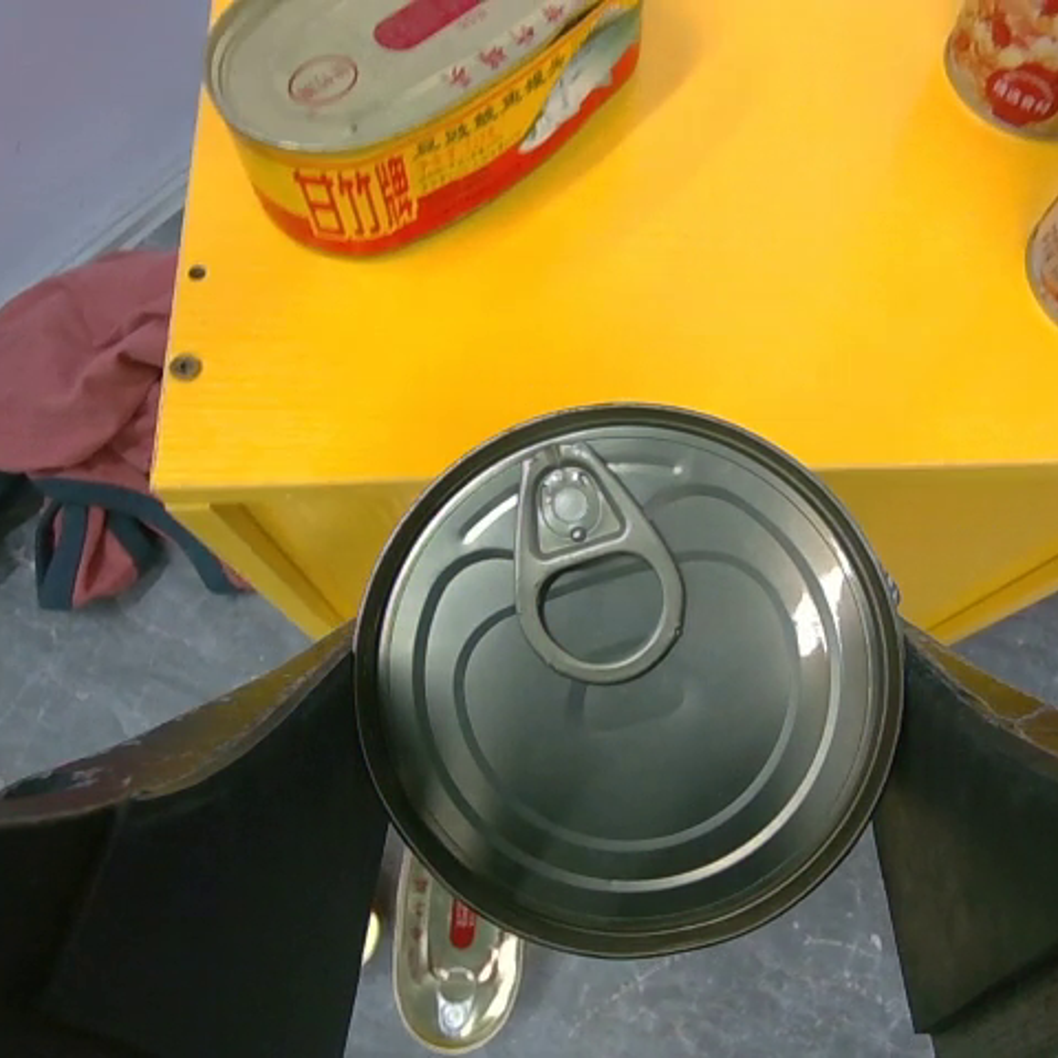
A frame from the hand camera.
Is the dark round can @ column 631, row 644 small enough across to fit a 100 mm opening?
yes
how far away is the dark round can @ column 631, row 644 from the camera in this shot
116 mm
